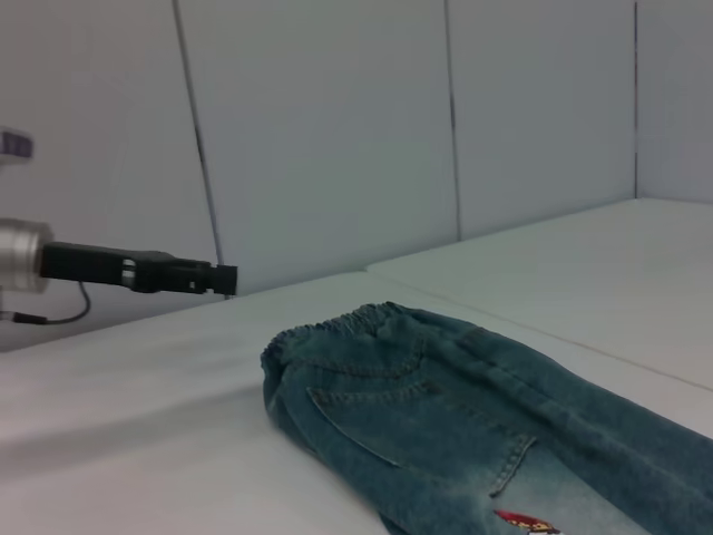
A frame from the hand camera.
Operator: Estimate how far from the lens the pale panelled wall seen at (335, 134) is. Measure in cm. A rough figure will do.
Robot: Roughly 93 centimeters from the viewpoint.
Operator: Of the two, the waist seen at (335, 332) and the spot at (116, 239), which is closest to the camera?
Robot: The waist seen at (335, 332) is nearer.
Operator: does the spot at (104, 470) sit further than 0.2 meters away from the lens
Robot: yes
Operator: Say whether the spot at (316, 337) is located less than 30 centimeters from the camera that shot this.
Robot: no
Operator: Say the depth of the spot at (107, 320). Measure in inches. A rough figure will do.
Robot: The spot at (107, 320) sits about 33 inches away.
